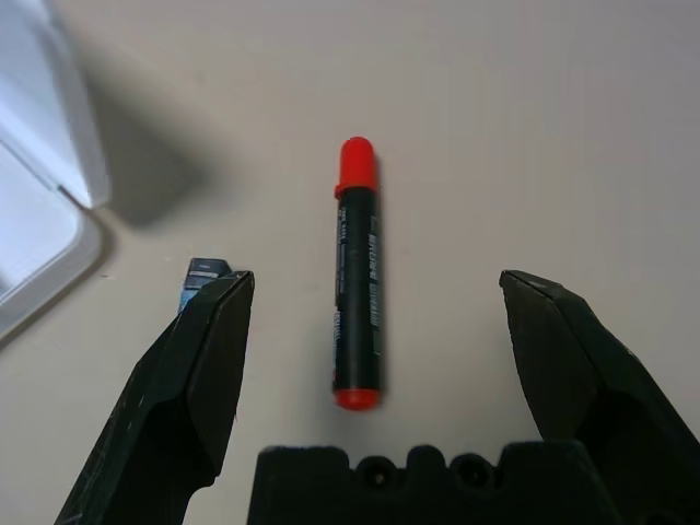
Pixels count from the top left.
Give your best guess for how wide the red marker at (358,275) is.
0.019 metres
